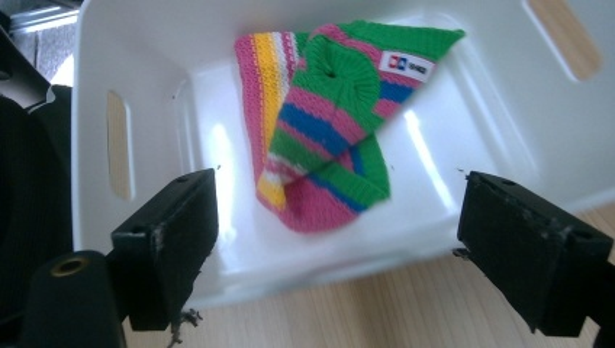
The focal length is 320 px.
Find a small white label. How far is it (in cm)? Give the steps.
Pixel: (403, 64)
Opposite edges: (381, 58), (430, 72)
Apparent span = sqrt((430 - 381)^2 + (72 - 58)^2) = 51 px
Actual span: about 3.7 cm
Depth = focal length * actual span / apparent span = 320 * 3.7 / 51 = 23.2 cm
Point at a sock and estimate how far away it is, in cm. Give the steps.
Pixel: (366, 63)
Opposite edges: (303, 55), (376, 127)
Apparent span = sqrt((376 - 303)^2 + (127 - 55)^2) = 103 px
Actual span: about 7.5 cm
Depth = focal length * actual span / apparent span = 320 * 7.5 / 103 = 23.3 cm
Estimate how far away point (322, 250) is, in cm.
21.8
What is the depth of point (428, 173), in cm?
22.9
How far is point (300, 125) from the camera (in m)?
0.22
